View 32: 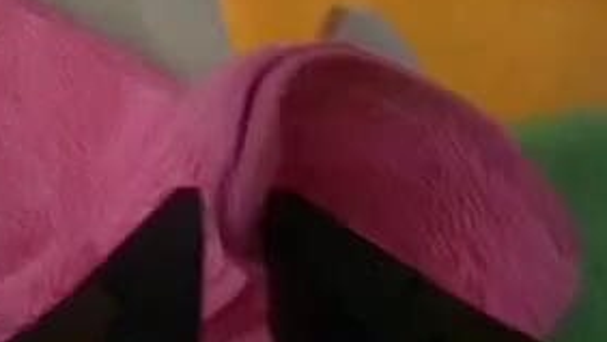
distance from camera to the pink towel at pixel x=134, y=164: 7.0in
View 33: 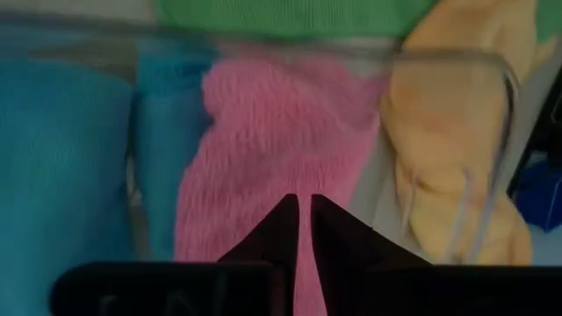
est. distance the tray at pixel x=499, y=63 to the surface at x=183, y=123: 8.2in
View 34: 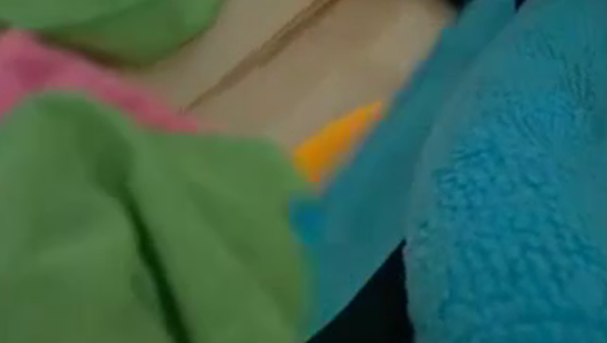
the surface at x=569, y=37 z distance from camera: 3.8in
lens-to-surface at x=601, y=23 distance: 4.1in
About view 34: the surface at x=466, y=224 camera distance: 2.8in
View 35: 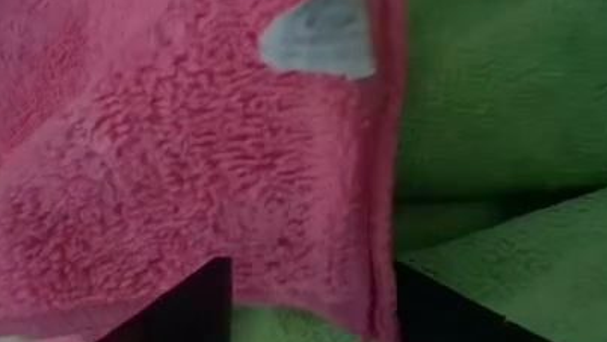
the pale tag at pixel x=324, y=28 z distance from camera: 3.9in
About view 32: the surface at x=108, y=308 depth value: 2.6in
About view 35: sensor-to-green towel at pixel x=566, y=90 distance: 4.1in
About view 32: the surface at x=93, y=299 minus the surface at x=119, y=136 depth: -4.6in
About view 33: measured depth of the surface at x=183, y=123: 5.6in
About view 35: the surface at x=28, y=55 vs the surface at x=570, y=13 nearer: the surface at x=570, y=13
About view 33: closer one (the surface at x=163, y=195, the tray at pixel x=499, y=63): the surface at x=163, y=195
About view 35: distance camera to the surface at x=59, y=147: 4.8in
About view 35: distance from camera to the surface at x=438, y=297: 3.3in
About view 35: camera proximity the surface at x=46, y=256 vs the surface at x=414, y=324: the surface at x=414, y=324
